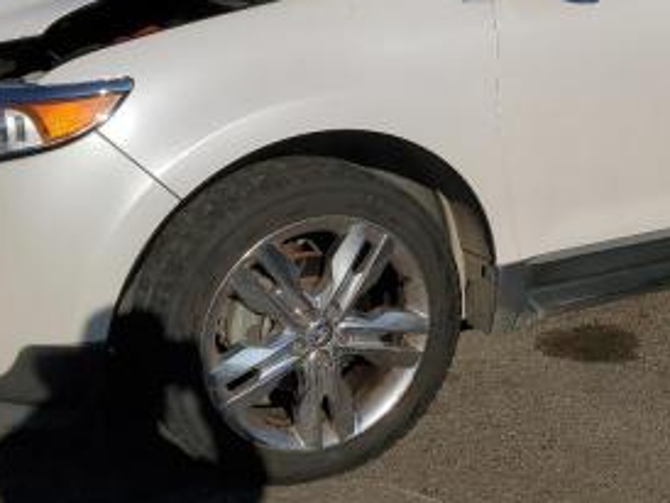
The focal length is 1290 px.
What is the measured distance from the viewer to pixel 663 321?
446 centimetres

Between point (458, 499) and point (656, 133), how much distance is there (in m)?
1.16

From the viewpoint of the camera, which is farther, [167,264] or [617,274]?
[617,274]

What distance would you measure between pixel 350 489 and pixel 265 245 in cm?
71

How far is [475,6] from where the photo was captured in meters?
3.37

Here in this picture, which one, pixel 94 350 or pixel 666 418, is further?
pixel 666 418

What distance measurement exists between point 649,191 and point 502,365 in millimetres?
828

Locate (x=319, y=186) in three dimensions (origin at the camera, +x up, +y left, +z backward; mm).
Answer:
(161, 38, -3217)

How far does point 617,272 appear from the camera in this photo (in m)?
3.71

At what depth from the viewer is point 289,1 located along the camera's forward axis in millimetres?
3262

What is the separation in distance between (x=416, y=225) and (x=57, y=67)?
0.97 m

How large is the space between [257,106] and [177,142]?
0.71ft

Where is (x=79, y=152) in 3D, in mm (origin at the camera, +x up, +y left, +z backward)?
(227, 574, -3000)

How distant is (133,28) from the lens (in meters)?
3.33

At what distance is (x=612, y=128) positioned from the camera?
355 centimetres

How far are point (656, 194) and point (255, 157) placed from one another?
1.21 m

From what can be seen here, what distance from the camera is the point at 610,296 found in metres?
3.72

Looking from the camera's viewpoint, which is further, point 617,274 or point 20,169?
point 617,274

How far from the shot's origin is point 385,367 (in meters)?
3.50

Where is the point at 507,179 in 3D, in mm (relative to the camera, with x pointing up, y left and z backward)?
(193, -464, -3462)

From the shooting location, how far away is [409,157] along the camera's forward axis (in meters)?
3.39
